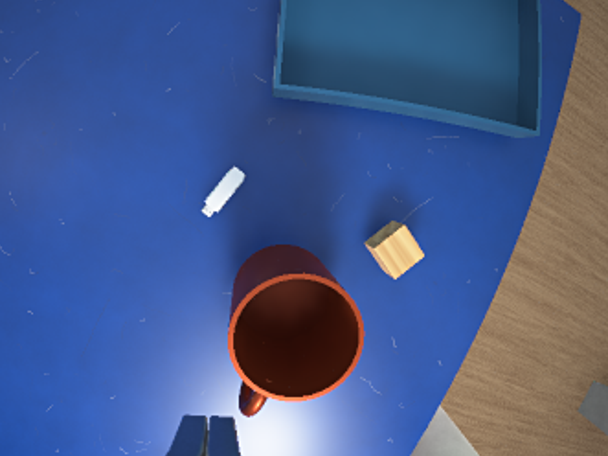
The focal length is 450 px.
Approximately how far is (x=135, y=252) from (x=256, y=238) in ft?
0.32

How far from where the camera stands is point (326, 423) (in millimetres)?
374

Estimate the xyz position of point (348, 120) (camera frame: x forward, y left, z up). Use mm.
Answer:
(345, -35, 83)

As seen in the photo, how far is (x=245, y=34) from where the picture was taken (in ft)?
1.07

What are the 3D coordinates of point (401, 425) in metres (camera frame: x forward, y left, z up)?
(0.384, -0.094, -0.178)

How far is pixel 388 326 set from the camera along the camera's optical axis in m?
0.37

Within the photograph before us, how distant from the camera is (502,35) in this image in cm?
35.1

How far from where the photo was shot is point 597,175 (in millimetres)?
1306

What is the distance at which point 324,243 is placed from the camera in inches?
13.95

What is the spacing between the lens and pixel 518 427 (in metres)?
1.38

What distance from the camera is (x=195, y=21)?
1.054 ft
